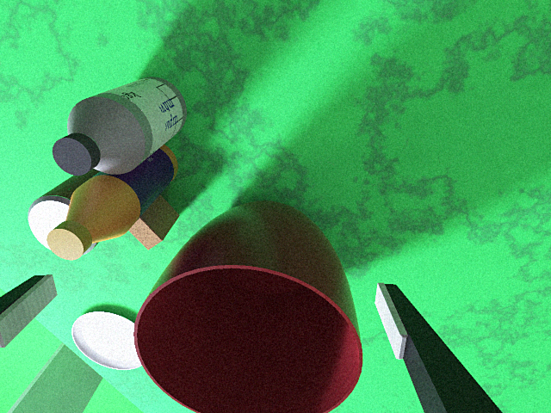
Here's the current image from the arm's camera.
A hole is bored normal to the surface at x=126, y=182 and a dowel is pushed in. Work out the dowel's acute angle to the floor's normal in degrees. 90
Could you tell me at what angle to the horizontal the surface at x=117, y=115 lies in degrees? 57
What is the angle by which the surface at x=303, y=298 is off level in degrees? 68
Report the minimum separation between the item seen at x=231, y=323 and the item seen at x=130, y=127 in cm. 8.8
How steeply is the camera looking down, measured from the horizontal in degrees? 62
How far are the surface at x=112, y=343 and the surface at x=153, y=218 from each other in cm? 30.9
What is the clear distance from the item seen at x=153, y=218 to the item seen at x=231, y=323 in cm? 2.9
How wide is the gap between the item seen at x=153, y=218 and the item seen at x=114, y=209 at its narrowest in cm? 0.7
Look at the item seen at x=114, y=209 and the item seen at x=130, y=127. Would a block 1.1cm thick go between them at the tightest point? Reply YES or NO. NO.
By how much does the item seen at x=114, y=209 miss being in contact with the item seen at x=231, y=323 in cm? 5.0
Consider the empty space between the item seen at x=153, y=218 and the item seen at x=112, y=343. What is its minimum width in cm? 19.2
